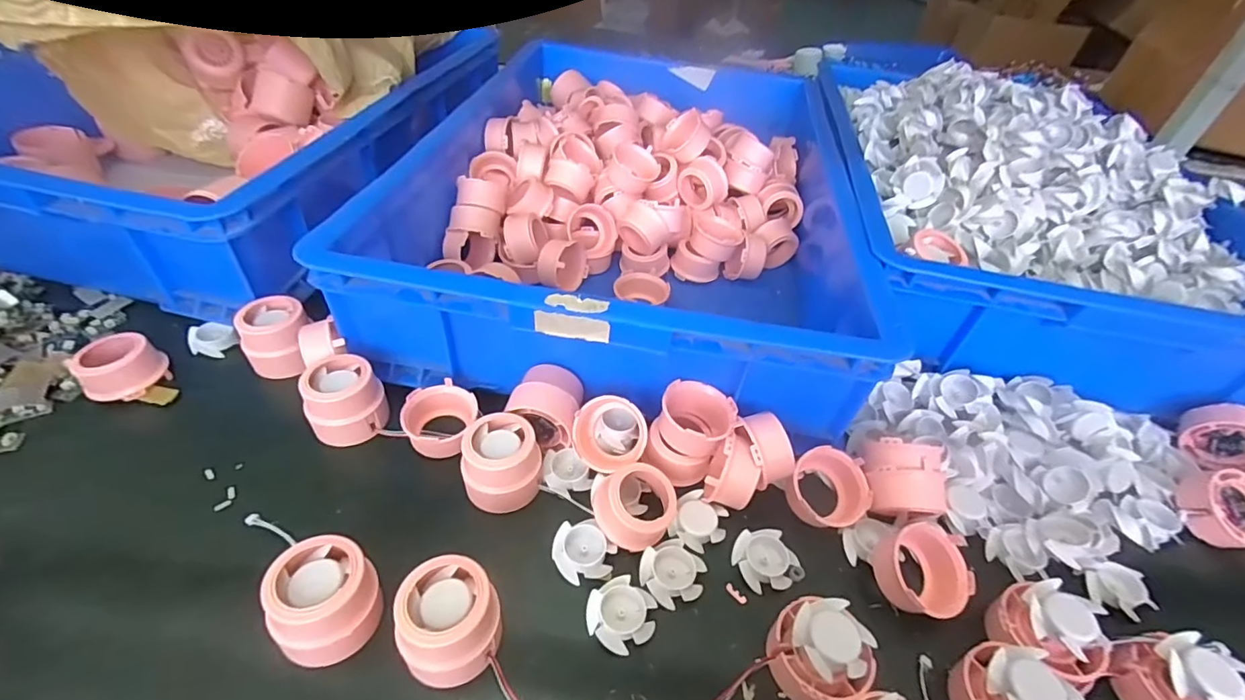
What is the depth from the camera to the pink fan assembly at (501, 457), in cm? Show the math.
Opposite edges: (500, 412), (500, 514)
True size across the line of sight ≈ 7.1 cm
Apparent size = 514 − 412 = 102 px
Focal length ≈ 530 px
Depth = focal length × true size / apparent size = 530 × 7.1 / 102 = 36.9 cm
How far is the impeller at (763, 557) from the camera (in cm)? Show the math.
Opposite edges: (745, 529), (783, 590)
True size across the line of sight ≈ 4.8 cm
Apparent size = √((783 − 745)² + (590 − 529)²) = 72 px
Depth = focal length × true size / apparent size = 530 × 4.8 / 72 = 35.3 cm
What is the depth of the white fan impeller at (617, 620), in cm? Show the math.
Opposite edges: (623, 574), (623, 656)
True size across the line of sight ≈ 4.9 cm
Apparent size = 656 − 574 = 82 px
Depth = focal length × true size / apparent size = 530 × 4.9 / 82 = 31.7 cm
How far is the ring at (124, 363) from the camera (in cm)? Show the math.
Opposite edges: (64, 364), (170, 364)
True size across the line of sight ≈ 8.1 cm
Apparent size = 170 − 64 = 106 px
Depth = focal length × true size / apparent size = 530 × 8.1 / 106 = 40.5 cm
